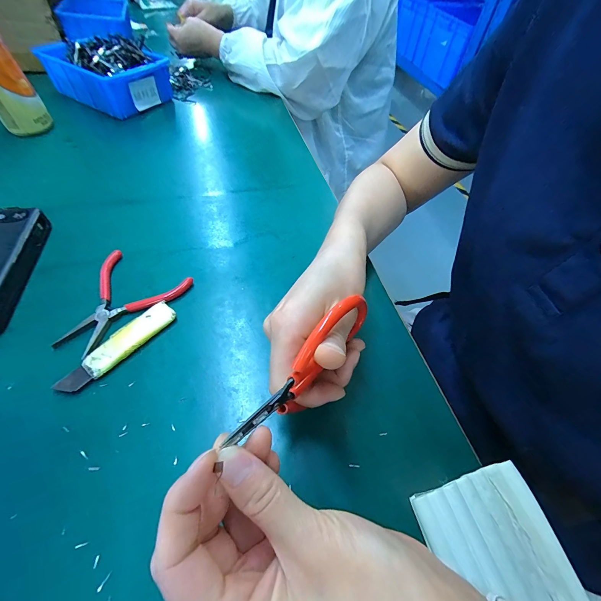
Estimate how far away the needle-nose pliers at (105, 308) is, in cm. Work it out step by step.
Edge pixels: (51, 346), (193, 280)
Real size across the view: about 15.4 cm
Size in the image = sqrt((193 - 51)^2 + (346 - 280)^2) = 157 px
Focal length: about 300 px
Depth = focal length * real size / size in the image = 300 * 15.4 / 157 = 29.4 cm
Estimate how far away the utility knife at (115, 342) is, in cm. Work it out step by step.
Edge pixels: (60, 391), (170, 307)
Real size across the view: about 12.2 cm
Size in the image = sqrt((170 - 60)^2 + (391 - 307)^2) = 138 px
Depth = focal length * real size / size in the image = 300 * 12.2 / 138 = 26.5 cm
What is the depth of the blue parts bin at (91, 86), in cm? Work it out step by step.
Edge pixels: (32, 53), (169, 62)
Real size across the view: about 24.3 cm
Size in the image = sqrt((169 - 32)^2 + (62 - 53)^2) = 137 px
Depth = focal length * real size / size in the image = 300 * 24.3 / 137 = 53.2 cm
